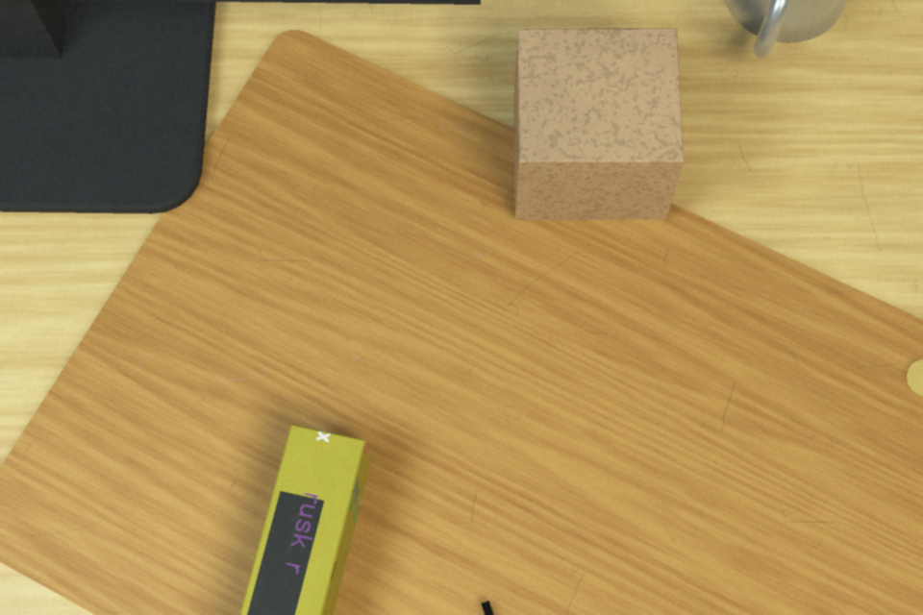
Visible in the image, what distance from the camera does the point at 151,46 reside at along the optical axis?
2.704 feet

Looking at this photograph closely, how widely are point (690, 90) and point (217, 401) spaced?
315 mm

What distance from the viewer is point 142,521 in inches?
29.33

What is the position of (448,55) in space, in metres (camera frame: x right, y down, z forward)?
(-0.007, -0.144, 0.836)

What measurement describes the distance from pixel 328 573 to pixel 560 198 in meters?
0.230

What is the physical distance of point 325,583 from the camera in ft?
2.263

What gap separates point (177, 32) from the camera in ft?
2.714

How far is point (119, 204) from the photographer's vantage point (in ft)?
2.600

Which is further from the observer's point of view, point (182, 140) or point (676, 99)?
point (182, 140)

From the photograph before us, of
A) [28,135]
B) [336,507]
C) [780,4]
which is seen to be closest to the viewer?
[336,507]

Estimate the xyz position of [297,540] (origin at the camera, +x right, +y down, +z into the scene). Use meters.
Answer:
(-0.078, 0.111, 0.697)

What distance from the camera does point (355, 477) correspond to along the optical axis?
707 mm

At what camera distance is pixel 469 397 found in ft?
2.511

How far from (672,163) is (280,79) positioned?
0.237 m

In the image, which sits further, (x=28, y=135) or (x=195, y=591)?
(x=28, y=135)

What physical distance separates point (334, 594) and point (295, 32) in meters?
0.324

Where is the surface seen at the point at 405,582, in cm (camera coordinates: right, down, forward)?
(-2.8, 13.8, 73.4)

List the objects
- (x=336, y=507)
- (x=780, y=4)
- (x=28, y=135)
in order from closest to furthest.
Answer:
(x=336, y=507) → (x=780, y=4) → (x=28, y=135)

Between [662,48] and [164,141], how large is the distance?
27.5cm

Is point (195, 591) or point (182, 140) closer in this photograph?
point (195, 591)

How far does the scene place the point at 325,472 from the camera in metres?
0.708

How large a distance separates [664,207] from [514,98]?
0.103 metres

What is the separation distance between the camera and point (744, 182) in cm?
80.8
